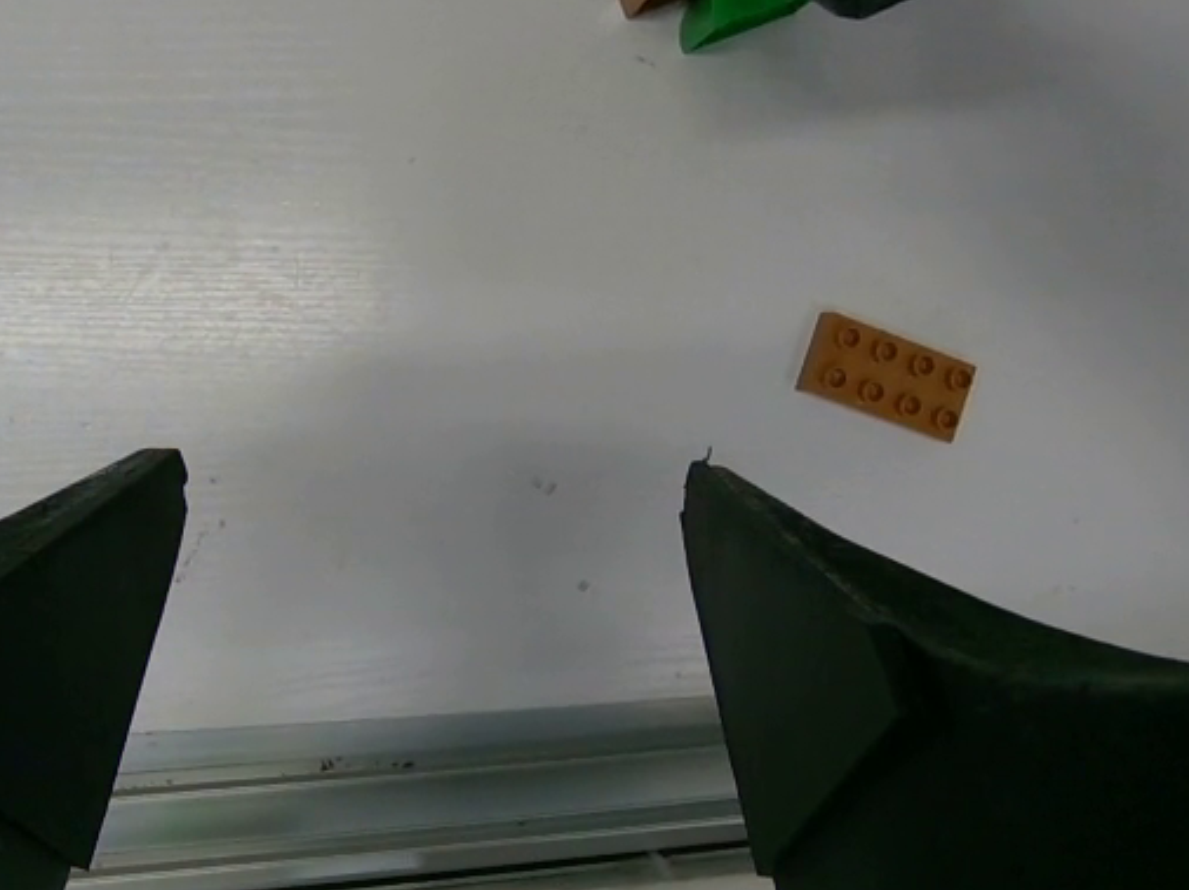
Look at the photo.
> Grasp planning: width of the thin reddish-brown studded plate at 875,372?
Roughly 3.0 cm
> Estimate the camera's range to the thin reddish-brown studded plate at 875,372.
Roughly 34.7 cm
